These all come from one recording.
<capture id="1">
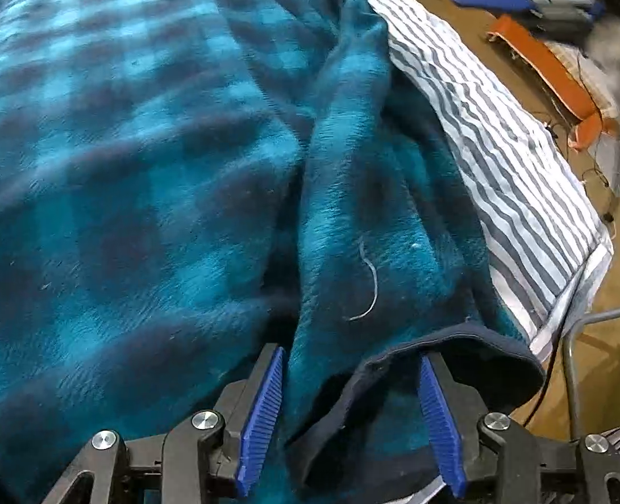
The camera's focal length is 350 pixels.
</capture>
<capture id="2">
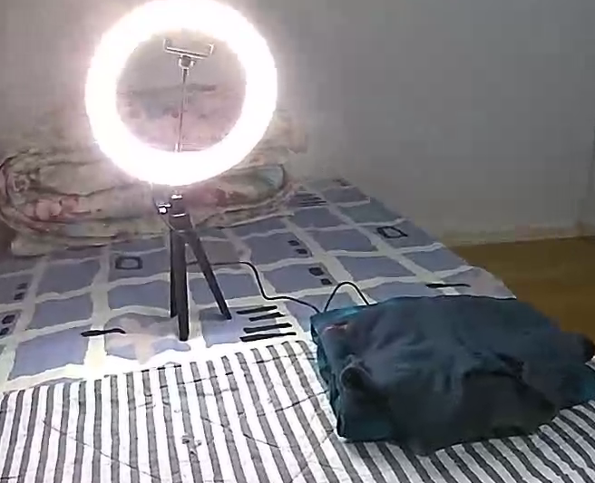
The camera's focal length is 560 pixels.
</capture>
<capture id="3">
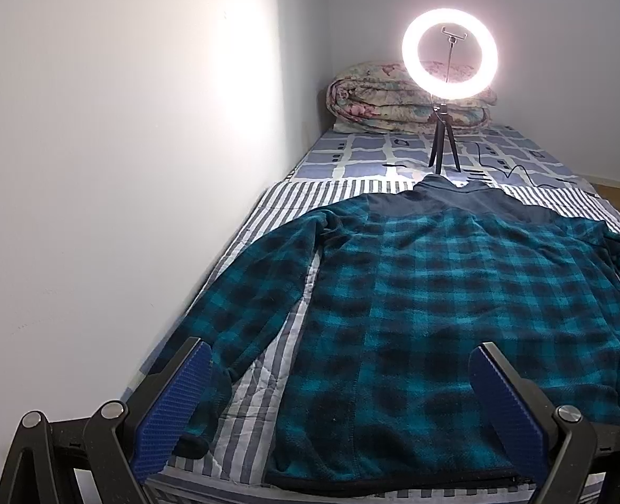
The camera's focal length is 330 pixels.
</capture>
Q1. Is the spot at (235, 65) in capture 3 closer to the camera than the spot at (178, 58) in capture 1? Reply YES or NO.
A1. NO

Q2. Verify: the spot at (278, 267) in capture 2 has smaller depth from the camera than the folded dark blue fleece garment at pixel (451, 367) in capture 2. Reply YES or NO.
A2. NO

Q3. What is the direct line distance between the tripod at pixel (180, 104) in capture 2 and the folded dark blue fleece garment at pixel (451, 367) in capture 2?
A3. 0.524 m

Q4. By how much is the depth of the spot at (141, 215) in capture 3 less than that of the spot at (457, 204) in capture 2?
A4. 1.715 m

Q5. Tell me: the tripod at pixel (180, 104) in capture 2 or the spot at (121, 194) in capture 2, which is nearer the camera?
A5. the tripod at pixel (180, 104) in capture 2

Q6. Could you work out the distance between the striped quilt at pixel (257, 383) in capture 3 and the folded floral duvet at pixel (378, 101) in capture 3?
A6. 1.271 m

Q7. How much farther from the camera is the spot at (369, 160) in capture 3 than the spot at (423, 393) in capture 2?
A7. 0.459 m

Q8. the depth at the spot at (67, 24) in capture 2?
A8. 1.569 m

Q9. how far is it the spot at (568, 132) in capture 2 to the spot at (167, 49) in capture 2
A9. 1.914 m

